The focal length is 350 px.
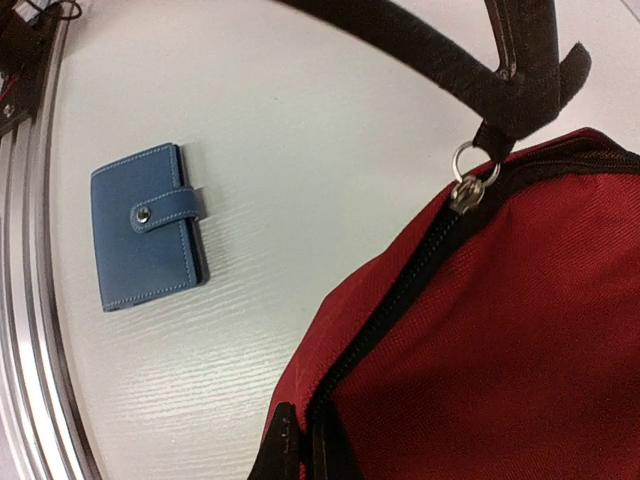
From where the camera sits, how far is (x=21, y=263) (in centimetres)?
21.8

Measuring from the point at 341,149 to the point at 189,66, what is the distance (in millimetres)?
154

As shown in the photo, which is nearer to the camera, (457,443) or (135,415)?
(457,443)

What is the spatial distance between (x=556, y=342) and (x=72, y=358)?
1.025 ft

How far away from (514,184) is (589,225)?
0.05 m

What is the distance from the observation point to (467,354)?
0.453 feet

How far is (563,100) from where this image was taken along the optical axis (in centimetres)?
6.4

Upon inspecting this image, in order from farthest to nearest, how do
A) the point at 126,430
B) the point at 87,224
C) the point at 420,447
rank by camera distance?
the point at 87,224
the point at 126,430
the point at 420,447

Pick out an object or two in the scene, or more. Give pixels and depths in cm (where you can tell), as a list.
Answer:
- zipper (400, 301)
- black strap (440, 55): 5.8 cm
- metal ring (470, 165)
- bag (500, 331): 14.1 cm

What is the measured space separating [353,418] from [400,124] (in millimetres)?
188

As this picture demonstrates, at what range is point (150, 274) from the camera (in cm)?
20.1

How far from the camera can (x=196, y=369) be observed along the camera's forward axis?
0.656ft

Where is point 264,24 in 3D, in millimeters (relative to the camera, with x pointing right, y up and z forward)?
(-42, 189, 259)

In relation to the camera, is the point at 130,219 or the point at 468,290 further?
the point at 130,219

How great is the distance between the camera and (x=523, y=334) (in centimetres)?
14.0

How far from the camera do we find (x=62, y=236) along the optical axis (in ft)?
0.75

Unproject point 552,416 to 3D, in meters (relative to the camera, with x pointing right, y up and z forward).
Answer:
(0.121, -0.089, 0.129)

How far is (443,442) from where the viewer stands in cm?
12.6
